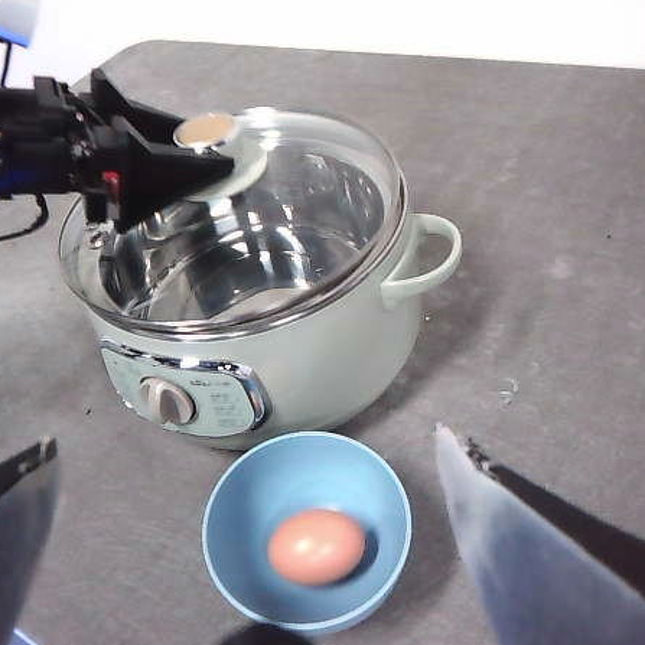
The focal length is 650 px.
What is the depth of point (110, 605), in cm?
41.7
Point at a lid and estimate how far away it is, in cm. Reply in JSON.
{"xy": [264, 246], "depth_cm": 53.3}
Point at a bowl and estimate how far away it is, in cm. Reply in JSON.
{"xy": [296, 472], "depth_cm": 42.1}
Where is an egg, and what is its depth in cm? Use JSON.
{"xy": [316, 547], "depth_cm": 37.9}
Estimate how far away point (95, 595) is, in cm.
42.4
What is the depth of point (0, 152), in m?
0.358
